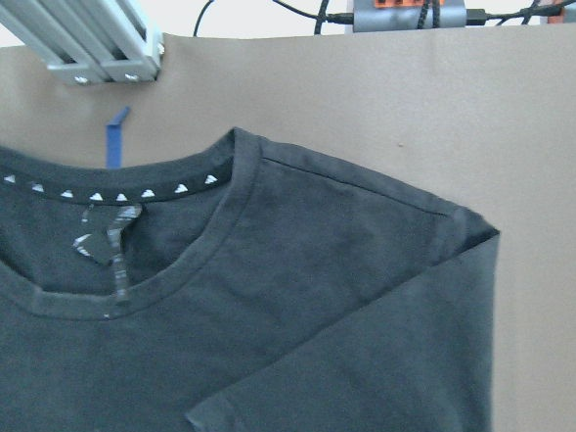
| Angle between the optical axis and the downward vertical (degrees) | 12 |
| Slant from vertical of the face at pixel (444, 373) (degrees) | 89 |
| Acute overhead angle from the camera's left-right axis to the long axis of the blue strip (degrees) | 84 |
